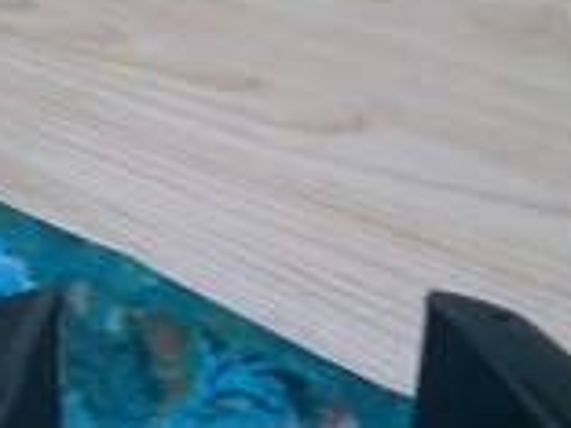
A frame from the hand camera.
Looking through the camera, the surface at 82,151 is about 0.21 metres away.
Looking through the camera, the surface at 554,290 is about 0.18 metres away.
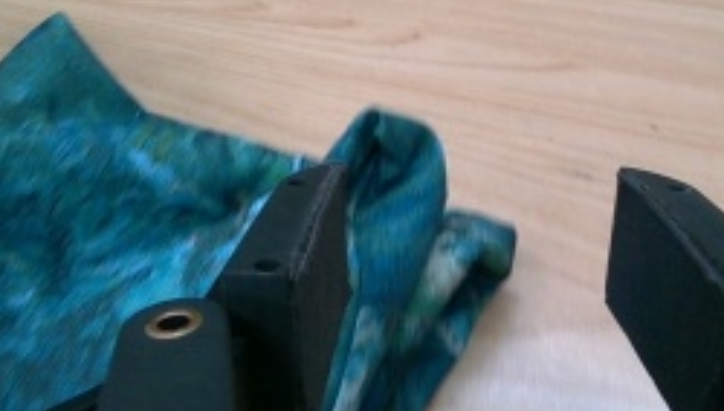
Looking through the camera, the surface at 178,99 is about 0.26 metres away.
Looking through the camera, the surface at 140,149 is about 0.21 metres away.
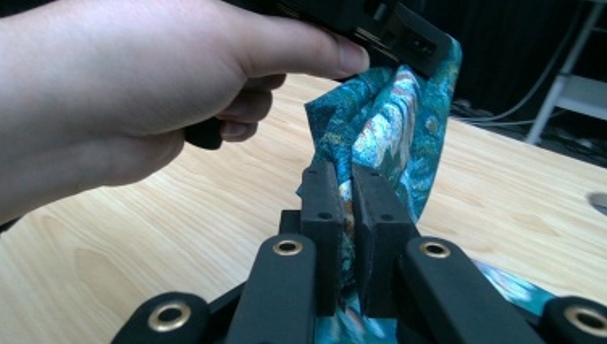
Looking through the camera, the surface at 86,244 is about 0.29 metres away.
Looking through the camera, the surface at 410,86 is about 0.15 metres away.
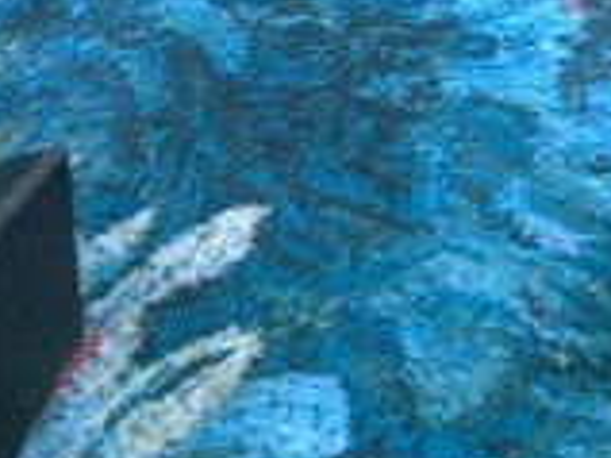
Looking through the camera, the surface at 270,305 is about 0.10 metres away.
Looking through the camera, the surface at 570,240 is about 0.10 metres away.
